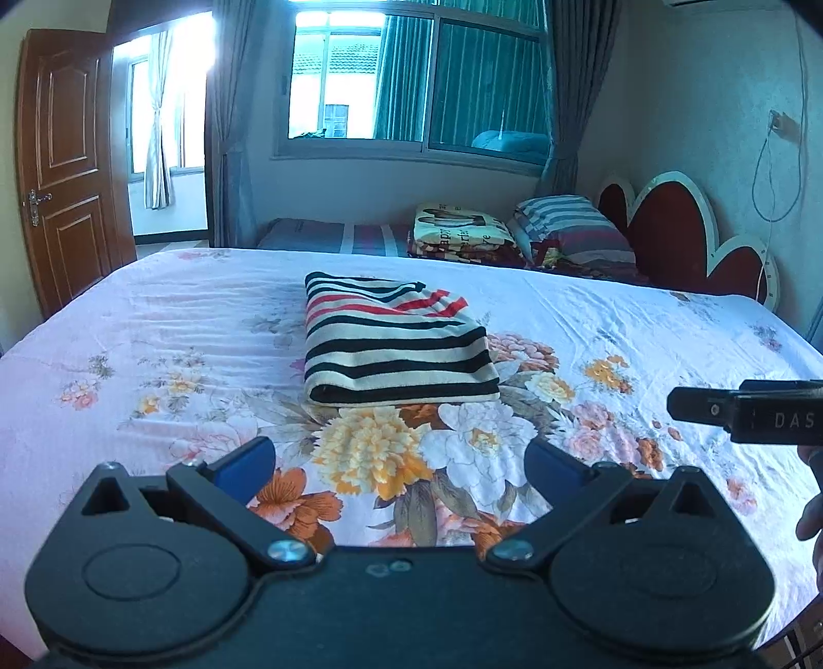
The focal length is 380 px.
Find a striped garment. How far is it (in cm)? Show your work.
Pixel: (381, 342)
Opposite edges: (306, 339), (485, 339)
Size in the image = 485 − 306 = 179 px
Physical size ≈ 21.5 cm
Depth = focal length × physical size / size in the image = 380 × 21.5 / 179 = 45.6 cm
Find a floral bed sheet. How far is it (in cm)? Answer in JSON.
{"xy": [178, 358], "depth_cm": 43.9}
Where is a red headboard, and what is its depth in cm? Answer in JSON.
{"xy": [669, 226], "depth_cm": 145.9}
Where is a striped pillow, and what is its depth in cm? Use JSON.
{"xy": [587, 238], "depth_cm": 155.8}
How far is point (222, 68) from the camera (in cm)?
138.4
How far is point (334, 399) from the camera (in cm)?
40.1
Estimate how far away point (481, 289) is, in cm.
71.5
